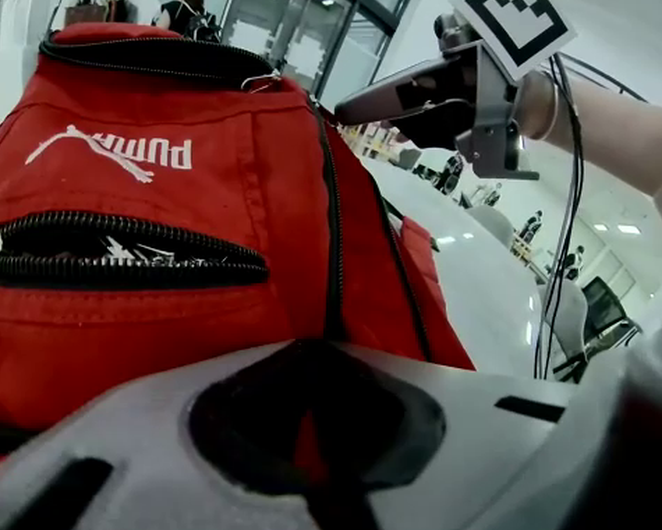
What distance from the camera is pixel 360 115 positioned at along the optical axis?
6.67 inches

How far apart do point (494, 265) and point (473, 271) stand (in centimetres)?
14.9

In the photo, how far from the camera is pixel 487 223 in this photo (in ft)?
3.44

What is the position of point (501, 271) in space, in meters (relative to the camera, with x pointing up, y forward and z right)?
(-0.025, 0.444, 0.408)

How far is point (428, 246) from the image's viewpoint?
0.29 m

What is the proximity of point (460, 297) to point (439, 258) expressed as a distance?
76 mm

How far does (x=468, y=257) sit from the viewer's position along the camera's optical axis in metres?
0.40

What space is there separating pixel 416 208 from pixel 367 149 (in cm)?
220.5

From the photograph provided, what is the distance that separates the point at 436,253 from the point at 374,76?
412.2 centimetres

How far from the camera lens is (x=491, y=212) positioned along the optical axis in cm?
106.5

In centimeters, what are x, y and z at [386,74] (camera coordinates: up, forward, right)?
(308.8, 263.6, 102.0)

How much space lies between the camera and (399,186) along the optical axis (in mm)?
545

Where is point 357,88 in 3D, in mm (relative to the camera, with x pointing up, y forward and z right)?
(3022, 2914, 541)

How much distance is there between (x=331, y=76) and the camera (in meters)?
2.54

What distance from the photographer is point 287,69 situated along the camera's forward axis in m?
2.16

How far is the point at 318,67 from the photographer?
7.646 feet

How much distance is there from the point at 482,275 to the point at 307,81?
11.408 feet
